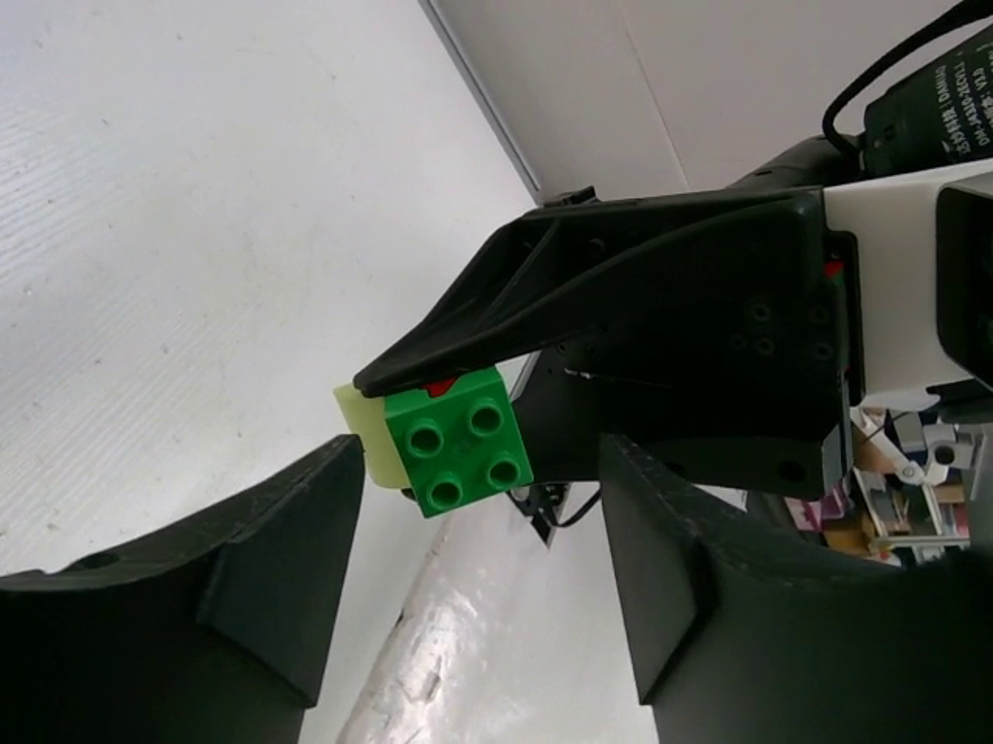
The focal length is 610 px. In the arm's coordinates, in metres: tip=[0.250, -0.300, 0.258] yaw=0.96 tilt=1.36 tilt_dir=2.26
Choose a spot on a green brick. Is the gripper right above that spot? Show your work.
Green brick: at (460, 445)
Spot straight below the gripper: (449, 452)
Error right in the picture ≈ 0.002 m
Error up in the picture ≈ 0.001 m
Picture right, in the arm's axes = (cos(yaw), sin(yaw)) = (cos(0.96), sin(0.96)) = (0.574, 0.819)
Picture up, in the arm's axes = (-sin(yaw), cos(yaw)) = (-0.819, 0.574)
Move = error right · picture right + error up · picture up = 0.002 · (0.574, 0.819) + 0.001 · (-0.819, 0.574) = (0.000, 0.002) m
Target = tip + move = (0.250, -0.300) + (0.000, 0.002) = (0.250, -0.298) m
Length of the move = √(0.000² + 0.002²) = 0.002 m
Lined up (within 0.02 m)? 0.002 < 0.02, so yes
